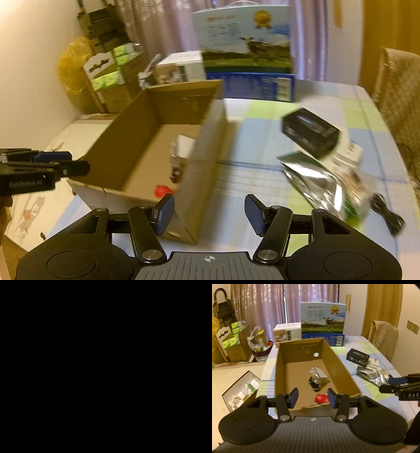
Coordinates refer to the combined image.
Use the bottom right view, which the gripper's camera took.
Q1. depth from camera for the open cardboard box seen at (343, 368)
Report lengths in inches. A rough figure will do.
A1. It's roughly 12 in from the lens.

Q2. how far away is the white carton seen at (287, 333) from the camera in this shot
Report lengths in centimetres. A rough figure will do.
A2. Close to 57 cm.

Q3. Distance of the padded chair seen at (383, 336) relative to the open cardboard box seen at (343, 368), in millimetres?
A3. Around 801 mm, point to point.

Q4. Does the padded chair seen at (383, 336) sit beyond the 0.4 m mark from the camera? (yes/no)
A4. Yes.

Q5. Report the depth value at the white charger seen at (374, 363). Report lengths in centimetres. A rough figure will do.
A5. Maybe 47 cm.

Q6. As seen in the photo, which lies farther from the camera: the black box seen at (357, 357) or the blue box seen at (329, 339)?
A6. The more distant is the blue box.

